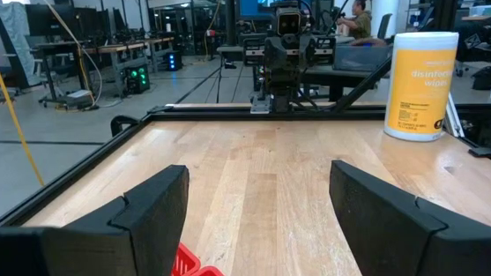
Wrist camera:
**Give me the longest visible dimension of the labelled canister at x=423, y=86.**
211 mm.

